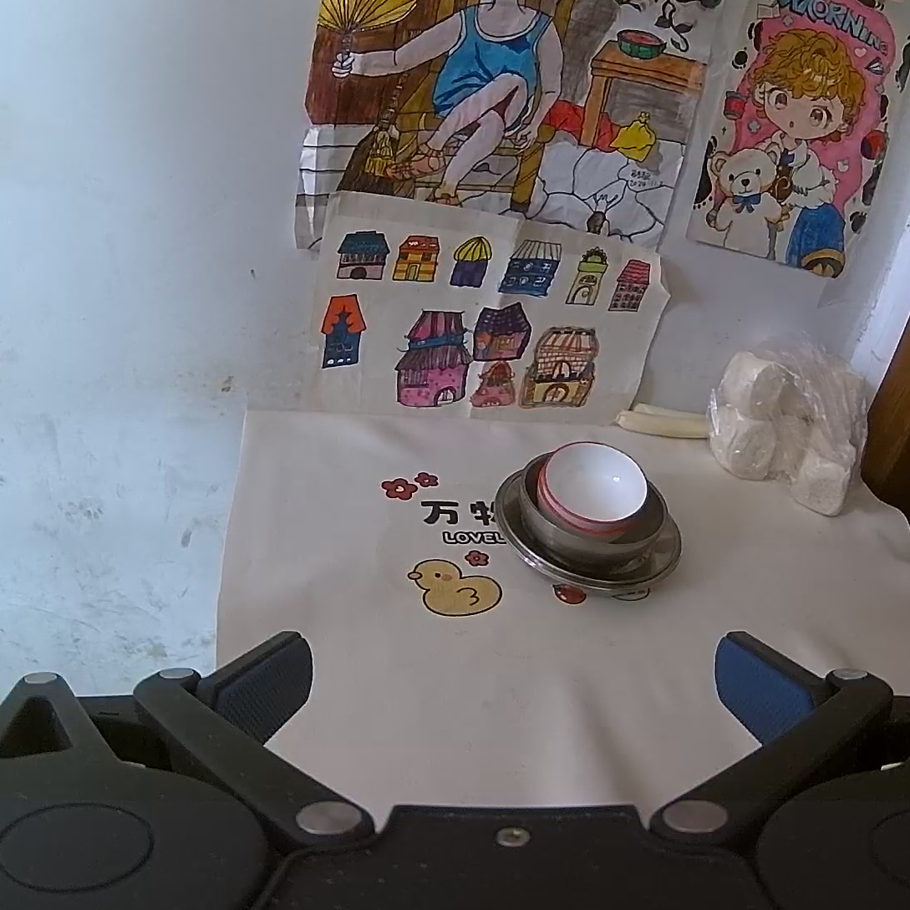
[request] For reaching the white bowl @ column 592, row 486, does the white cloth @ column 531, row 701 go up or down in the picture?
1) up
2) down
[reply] 1
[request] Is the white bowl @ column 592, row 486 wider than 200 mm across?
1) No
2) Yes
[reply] 1
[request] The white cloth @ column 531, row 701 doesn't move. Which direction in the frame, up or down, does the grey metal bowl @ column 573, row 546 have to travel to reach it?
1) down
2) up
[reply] 1
